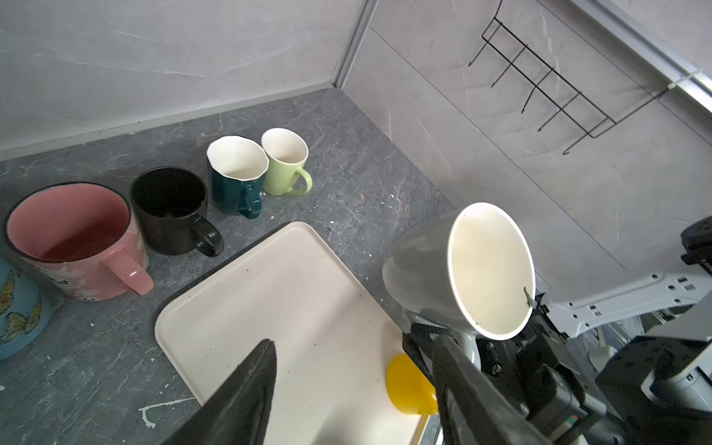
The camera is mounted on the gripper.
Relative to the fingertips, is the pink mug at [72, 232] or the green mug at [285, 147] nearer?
the pink mug
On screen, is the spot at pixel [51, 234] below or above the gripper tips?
above
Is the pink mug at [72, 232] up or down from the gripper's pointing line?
down
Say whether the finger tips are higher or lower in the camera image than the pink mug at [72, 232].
lower
